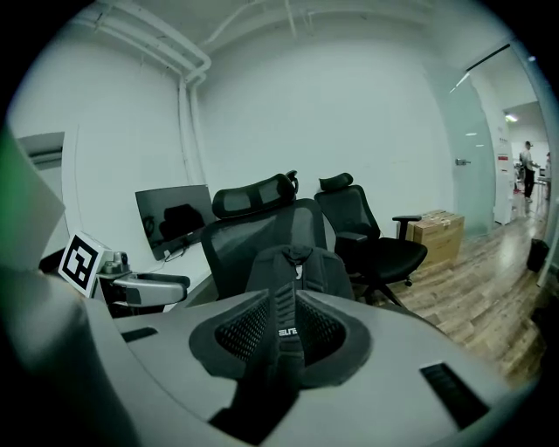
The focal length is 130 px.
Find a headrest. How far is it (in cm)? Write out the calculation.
Position in the image: (276, 191)
Endpoints: (212, 208), (293, 186)
Span in the image = √((293 − 212)² + (208 − 186)²) = 84 px
Actual span ≈ 38.0 cm
Distance = focal length × actual span ÷ span in the image = 130 × 38.0 ÷ 84 = 58.8 cm
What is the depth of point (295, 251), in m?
0.454
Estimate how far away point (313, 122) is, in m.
1.226
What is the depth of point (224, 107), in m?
1.295
